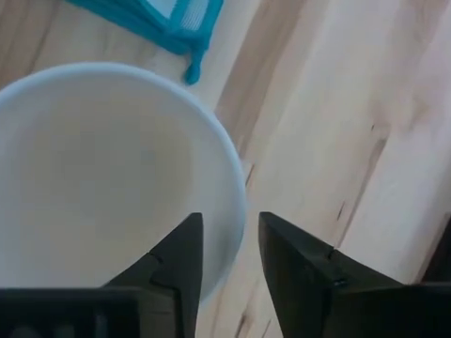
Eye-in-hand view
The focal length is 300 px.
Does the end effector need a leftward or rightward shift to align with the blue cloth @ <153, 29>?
left
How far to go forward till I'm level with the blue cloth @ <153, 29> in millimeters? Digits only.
75
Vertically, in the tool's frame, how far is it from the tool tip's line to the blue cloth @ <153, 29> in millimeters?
up 69
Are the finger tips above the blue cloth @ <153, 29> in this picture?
no
